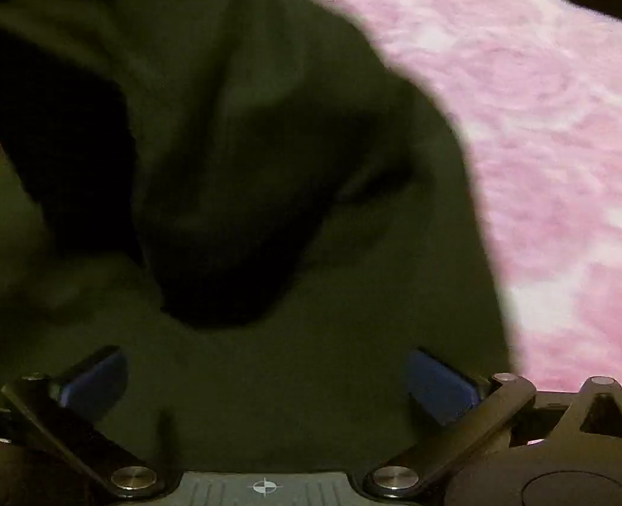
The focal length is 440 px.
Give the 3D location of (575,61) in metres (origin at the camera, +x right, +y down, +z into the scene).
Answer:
(0.238, -0.164, 0.319)

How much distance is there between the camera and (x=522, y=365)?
0.21m

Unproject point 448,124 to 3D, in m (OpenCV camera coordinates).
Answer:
(0.090, -0.081, 0.273)

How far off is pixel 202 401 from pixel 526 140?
0.853ft

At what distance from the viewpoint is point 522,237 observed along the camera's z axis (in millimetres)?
245

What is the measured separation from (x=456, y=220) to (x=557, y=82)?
0.19 meters

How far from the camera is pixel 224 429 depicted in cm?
17.6

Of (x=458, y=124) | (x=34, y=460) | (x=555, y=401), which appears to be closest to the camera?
(x=34, y=460)

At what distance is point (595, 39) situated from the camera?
1.100 feet

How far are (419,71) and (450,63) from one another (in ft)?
0.10

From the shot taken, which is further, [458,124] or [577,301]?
[458,124]

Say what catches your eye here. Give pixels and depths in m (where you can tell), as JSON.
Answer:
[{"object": "dark garment", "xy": [240, 163]}, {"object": "pink rose blanket", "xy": [592, 127], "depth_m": 0.282}]

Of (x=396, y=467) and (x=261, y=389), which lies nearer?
(x=396, y=467)

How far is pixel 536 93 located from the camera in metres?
0.30

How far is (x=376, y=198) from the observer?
0.24 metres

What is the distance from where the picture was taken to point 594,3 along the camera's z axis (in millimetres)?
355

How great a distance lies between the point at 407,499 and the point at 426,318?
0.14m

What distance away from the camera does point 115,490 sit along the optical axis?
0.176ft
